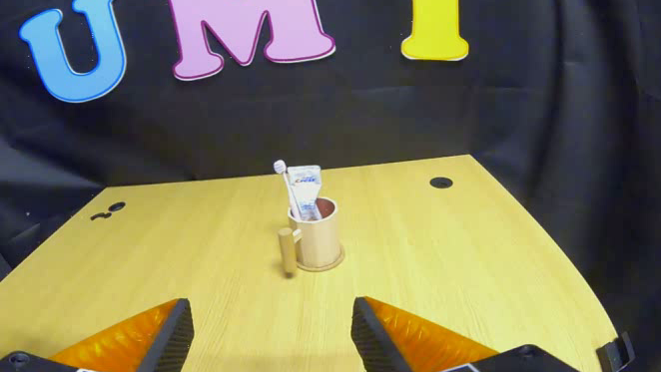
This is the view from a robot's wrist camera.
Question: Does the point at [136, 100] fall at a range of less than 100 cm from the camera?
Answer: yes

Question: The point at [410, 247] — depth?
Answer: 54.7 cm.

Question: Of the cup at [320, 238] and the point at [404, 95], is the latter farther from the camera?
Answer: yes

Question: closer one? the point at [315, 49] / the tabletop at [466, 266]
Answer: The tabletop at [466, 266] sits closer.

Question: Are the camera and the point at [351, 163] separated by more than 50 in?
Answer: no

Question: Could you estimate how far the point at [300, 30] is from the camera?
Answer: Estimated at 59.8 cm.

